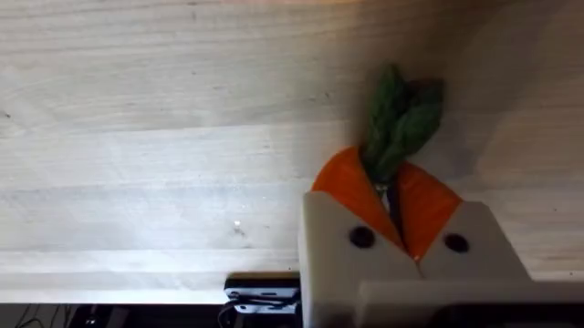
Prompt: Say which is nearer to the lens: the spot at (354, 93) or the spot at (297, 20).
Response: That would be the spot at (297, 20).

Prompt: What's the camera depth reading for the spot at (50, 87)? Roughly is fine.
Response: Its depth is about 0.17 meters.

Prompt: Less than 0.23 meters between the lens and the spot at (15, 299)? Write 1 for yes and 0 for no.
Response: 0

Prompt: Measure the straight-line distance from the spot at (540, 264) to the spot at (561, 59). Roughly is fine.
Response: Close to 0.17 meters.

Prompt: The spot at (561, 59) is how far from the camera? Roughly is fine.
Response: The depth is 0.14 meters.

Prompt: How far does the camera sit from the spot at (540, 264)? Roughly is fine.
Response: The spot at (540, 264) sits about 0.24 meters away.

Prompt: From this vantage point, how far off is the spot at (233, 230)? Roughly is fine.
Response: Around 0.25 meters.

